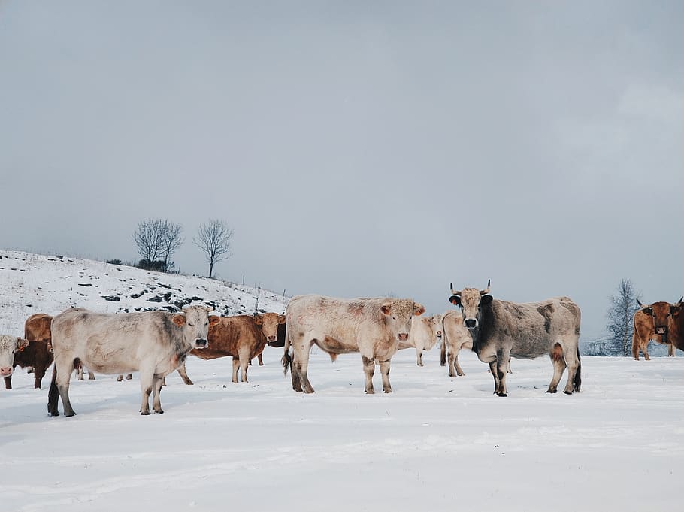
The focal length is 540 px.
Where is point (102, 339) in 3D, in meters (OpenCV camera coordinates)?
(-4.17, 1.45, 9.35)

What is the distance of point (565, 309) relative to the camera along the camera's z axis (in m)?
11.6

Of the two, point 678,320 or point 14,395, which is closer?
point 14,395

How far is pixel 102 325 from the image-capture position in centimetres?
949

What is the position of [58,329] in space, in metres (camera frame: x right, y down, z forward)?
(-5.00, 1.30, 9.46)

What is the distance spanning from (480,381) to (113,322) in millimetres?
8398

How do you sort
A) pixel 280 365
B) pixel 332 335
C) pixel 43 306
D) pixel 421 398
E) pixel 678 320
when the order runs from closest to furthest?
pixel 421 398 → pixel 332 335 → pixel 678 320 → pixel 280 365 → pixel 43 306

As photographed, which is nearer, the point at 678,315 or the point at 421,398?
the point at 421,398

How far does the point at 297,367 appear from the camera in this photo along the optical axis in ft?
38.0

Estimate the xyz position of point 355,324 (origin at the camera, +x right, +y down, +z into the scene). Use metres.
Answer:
(0.30, 1.46, 11.46)

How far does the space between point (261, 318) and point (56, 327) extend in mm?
7283

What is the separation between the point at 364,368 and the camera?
11.2 metres

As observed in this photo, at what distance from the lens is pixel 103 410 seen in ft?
31.4

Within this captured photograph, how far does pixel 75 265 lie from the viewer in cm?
4325

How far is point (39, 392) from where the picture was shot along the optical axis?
12641 mm

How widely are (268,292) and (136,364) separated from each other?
50148 mm

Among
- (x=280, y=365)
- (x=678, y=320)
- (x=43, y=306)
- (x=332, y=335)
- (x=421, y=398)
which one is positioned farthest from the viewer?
(x=43, y=306)

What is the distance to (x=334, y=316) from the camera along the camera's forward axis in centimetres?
1165

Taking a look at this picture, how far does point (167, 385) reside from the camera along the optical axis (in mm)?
13633

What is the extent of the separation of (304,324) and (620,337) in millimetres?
44784

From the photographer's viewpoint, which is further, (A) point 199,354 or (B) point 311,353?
(B) point 311,353

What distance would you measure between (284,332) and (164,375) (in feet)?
37.1

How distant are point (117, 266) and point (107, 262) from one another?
3607mm
